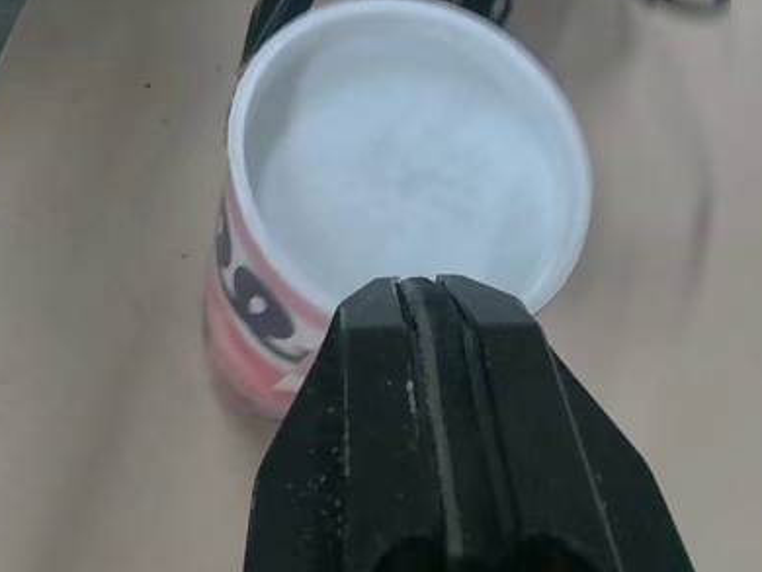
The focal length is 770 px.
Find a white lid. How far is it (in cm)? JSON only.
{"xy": [403, 141], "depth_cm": 15.2}
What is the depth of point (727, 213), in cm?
33.3
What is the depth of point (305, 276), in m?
0.136
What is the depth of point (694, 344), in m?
0.307
